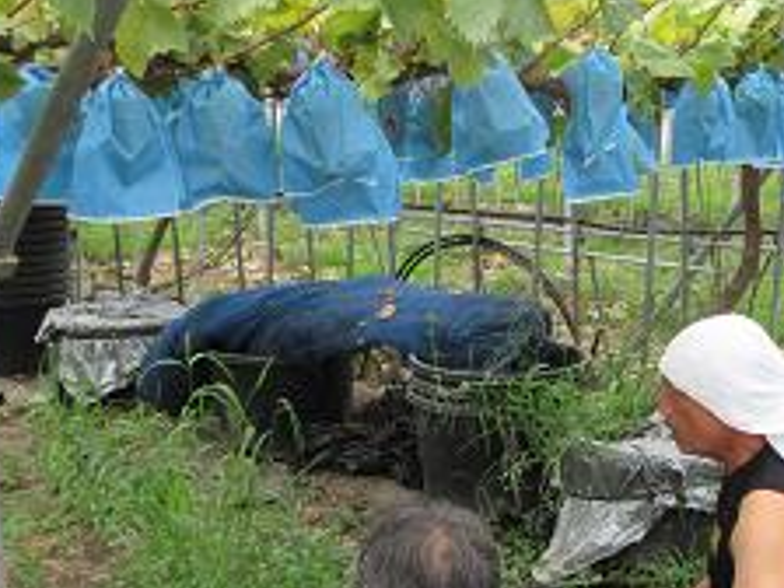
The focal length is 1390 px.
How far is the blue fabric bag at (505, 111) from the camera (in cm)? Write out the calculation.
Opposite edges: (499, 63), (499, 168)
Physical size ≈ 22.2 cm
Size in pixels = 168 - 63 = 105 px
Depth = focal length · physical size / size in pixels = 1390 · 22.2 / 105 = 293.9 cm
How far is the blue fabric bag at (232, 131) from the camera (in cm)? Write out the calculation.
Opposite edges: (219, 70), (219, 201)
Physical size ≈ 27.0 cm
Size in pixels = 201 - 70 = 131 px
Depth = focal length · physical size / size in pixels = 1390 · 27.0 / 131 = 286.5 cm
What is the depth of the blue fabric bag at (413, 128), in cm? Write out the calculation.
Opposite edges: (418, 78), (417, 182)
Physical size ≈ 25.3 cm
Size in pixels = √((418 - 417)² + (182 - 78)²) = 104 px
Depth = focal length · physical size / size in pixels = 1390 · 25.3 / 104 = 338.1 cm
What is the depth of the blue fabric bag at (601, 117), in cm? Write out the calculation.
Opposite edges: (601, 49), (600, 200)
Physical size ≈ 36.5 cm
Size in pixels = √((601 - 600)² + (200 - 49)²) = 151 px
Depth = focal length · physical size / size in pixels = 1390 · 36.5 / 151 = 336.0 cm
